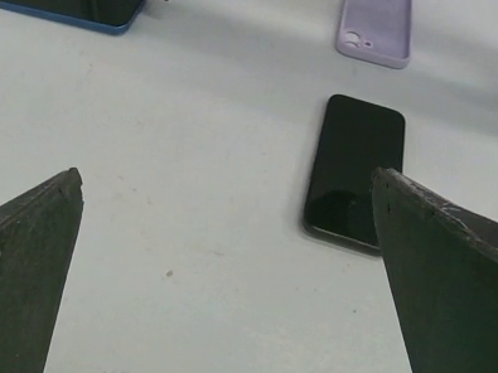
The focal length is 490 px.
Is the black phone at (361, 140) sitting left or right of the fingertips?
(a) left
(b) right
b

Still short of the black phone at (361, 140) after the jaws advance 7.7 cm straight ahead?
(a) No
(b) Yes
b

